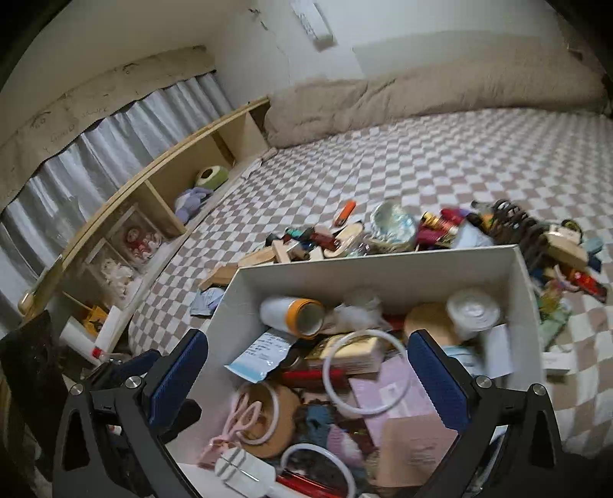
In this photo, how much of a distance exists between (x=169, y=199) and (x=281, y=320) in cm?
94.5

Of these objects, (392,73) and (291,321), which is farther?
(392,73)

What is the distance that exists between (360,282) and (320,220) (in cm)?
33.1

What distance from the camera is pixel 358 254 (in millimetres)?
378

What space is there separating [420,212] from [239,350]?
0.38 metres

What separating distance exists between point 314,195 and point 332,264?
0.45 m

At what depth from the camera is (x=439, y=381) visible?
0.07 metres

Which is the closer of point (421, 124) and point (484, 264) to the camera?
point (484, 264)

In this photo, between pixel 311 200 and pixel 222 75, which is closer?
pixel 311 200

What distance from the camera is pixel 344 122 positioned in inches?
36.87

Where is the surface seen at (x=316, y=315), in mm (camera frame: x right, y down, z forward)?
(8, 56, 255)

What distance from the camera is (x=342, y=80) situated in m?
0.95

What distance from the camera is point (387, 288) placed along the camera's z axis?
22.7 centimetres

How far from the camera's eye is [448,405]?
64 mm

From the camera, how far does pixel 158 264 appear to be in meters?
0.69

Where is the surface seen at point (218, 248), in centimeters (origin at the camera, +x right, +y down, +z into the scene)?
(-25.0, -4.1, 61.9)

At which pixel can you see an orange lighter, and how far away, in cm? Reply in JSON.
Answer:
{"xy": [345, 212], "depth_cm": 50.9}

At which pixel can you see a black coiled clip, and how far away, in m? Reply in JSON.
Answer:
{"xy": [509, 216], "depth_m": 0.207}

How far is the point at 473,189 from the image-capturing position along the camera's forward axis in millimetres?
382
